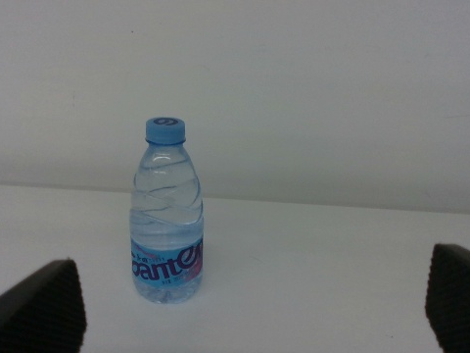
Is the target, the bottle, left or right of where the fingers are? Left
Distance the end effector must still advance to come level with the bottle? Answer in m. 0.232 m
